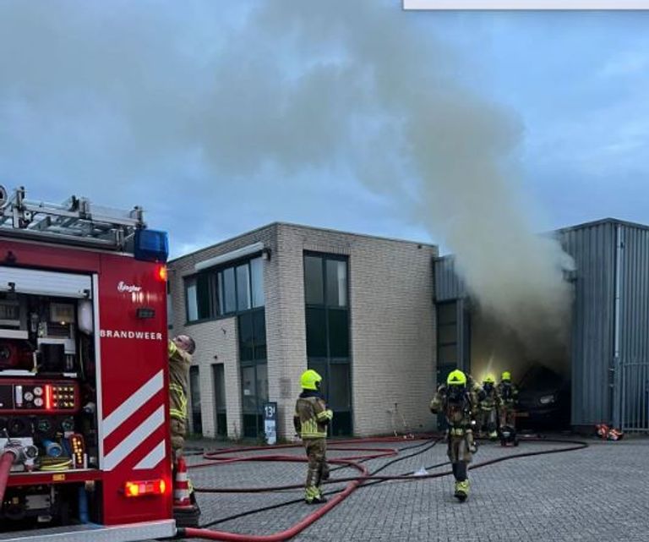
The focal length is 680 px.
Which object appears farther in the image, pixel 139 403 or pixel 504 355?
pixel 504 355

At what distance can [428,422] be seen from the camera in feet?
61.3

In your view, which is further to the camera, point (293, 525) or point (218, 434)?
point (218, 434)

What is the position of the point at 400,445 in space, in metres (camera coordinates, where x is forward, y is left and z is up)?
(14.95, -1.65, -3.80)

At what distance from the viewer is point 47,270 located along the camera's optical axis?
13.6 ft

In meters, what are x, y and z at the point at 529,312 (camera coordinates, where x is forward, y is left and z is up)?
(16.44, -4.92, -0.99)

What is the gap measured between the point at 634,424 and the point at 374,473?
292 inches

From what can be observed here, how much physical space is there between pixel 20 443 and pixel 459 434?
16.0ft

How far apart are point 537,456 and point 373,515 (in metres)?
5.82

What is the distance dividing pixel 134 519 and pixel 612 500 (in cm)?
518

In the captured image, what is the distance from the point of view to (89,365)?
170 inches

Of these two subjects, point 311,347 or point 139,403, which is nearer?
point 139,403

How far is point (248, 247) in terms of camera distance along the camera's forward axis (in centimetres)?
1714

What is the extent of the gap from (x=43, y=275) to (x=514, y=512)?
4.99 metres

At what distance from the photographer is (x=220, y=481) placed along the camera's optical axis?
9.95 meters

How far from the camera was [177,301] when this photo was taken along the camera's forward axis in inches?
809

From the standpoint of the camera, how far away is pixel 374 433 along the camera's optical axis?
17656mm

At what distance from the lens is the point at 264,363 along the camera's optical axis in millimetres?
17172

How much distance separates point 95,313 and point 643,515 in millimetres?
5295

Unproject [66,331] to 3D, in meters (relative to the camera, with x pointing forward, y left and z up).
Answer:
(4.34, 1.64, -0.39)

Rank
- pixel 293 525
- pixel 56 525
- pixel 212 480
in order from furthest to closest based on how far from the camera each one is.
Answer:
pixel 212 480
pixel 293 525
pixel 56 525

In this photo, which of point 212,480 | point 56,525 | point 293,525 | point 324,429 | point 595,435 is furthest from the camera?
point 595,435

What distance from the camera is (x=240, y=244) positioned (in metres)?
17.9
